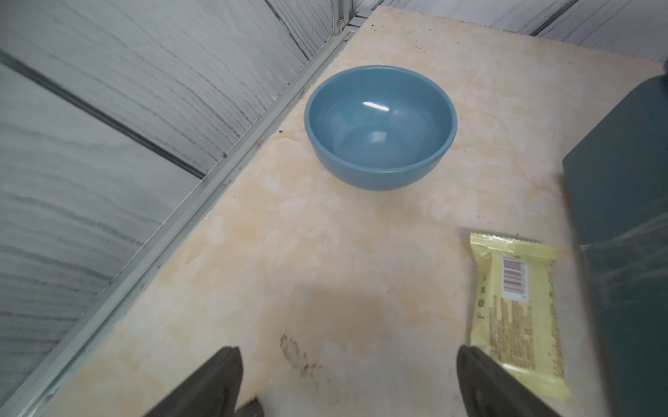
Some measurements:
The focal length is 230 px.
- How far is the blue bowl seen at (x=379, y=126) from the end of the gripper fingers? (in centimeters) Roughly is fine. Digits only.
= 19
